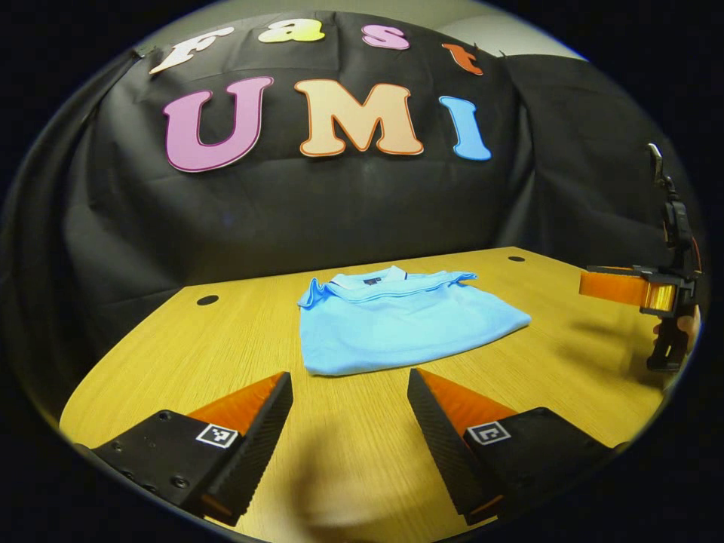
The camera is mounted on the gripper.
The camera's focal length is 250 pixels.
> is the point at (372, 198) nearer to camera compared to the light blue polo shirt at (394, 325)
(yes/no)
no
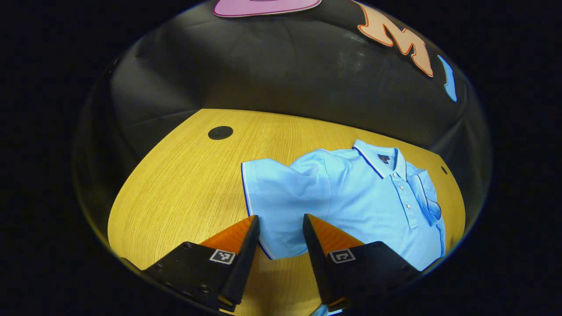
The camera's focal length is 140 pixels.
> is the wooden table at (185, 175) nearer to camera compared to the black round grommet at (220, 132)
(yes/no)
yes
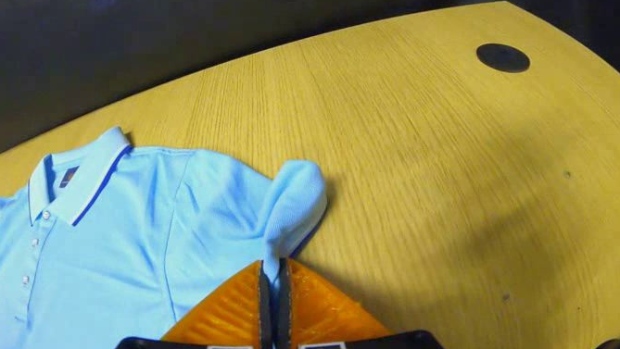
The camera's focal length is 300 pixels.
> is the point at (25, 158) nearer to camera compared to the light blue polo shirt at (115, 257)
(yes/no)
no
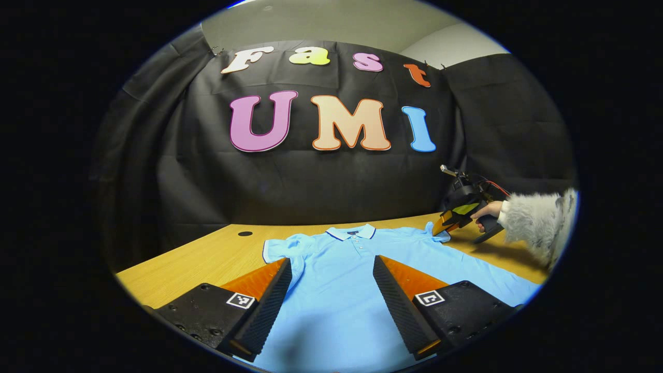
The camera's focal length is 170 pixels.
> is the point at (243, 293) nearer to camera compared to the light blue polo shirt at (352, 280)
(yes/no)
yes
